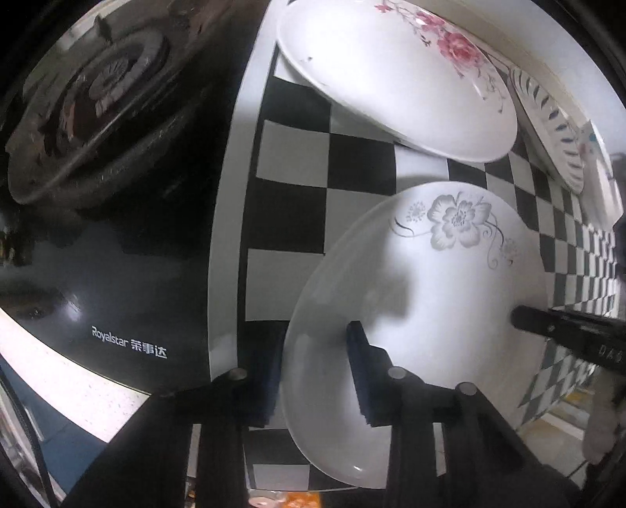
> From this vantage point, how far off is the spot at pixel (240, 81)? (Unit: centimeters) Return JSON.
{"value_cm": 13.2}
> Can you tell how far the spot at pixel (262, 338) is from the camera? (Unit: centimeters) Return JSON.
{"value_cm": 13.2}
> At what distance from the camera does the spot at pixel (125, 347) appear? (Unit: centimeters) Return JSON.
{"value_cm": 13.1}
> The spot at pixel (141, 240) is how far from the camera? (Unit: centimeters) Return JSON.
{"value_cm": 13.0}
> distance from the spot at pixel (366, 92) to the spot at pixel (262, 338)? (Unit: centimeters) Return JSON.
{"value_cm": 18.3}
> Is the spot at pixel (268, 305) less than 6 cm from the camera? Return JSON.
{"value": false}
